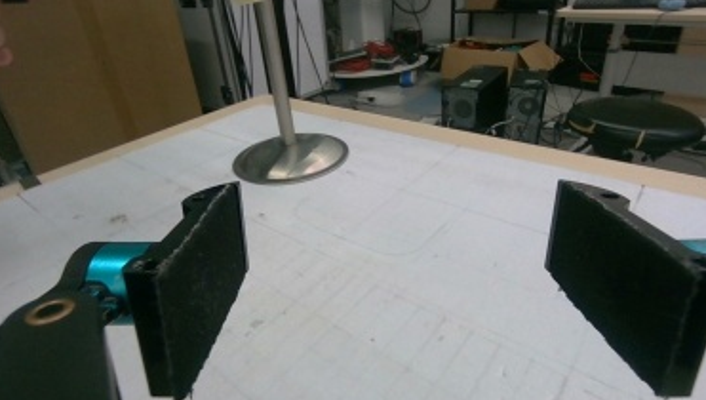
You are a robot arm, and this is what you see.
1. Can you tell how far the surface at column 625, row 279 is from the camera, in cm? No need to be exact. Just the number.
8
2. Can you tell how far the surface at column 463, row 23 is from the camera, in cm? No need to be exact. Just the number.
342
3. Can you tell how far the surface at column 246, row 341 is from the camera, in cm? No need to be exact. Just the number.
28
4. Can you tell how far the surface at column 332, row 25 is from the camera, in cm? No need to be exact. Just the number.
322
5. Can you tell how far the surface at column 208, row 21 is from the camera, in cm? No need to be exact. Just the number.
215
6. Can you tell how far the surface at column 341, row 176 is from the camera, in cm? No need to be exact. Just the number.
48
